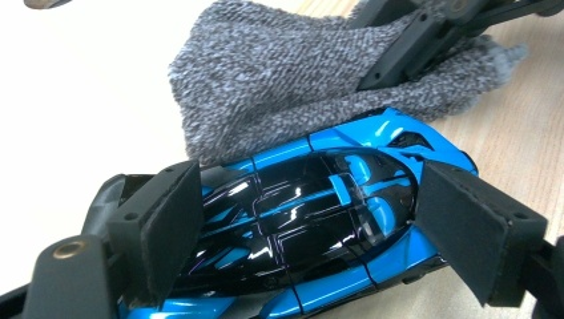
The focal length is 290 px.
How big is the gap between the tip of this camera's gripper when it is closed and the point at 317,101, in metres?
0.034

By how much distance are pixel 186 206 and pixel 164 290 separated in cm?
2.1

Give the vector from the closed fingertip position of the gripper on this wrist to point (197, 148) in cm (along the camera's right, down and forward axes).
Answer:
(-4.3, -1.2, 0.1)

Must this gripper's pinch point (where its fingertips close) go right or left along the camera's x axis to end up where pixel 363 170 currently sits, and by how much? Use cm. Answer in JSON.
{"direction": "right", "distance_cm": 1.8}

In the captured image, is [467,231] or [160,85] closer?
[467,231]

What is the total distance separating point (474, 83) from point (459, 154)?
0.148 feet

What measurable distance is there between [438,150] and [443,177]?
3.0 centimetres

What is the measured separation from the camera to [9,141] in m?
0.159

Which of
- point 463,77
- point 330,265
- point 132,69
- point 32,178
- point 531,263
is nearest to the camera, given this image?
point 531,263

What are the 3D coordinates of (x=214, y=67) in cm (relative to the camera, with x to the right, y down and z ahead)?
(-2.7, -3.8, 11.7)

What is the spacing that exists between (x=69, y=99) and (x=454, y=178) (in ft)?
0.663

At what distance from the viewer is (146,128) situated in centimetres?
15.7

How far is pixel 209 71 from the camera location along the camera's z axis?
11.7 centimetres

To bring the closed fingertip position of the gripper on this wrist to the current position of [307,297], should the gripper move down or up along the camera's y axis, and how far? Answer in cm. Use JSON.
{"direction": "down", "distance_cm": 3.1}

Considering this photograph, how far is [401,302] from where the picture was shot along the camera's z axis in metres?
0.109

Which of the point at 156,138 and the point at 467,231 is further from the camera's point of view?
the point at 156,138

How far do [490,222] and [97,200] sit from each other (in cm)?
10.4

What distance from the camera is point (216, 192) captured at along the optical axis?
0.309 feet

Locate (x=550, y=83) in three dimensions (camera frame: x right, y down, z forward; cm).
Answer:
(14.4, -4.1, 15.5)

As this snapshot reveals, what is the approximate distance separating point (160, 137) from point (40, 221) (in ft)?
0.217

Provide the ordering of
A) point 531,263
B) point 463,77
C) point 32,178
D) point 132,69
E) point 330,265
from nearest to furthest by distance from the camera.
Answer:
point 531,263 → point 330,265 → point 463,77 → point 32,178 → point 132,69

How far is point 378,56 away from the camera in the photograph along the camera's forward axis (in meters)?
0.125

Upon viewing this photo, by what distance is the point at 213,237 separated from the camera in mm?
85

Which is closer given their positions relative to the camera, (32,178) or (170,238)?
(170,238)

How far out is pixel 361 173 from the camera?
96 mm

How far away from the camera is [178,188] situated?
0.244 ft

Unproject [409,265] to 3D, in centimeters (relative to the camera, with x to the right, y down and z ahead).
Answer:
(3.7, 3.1, 8.4)
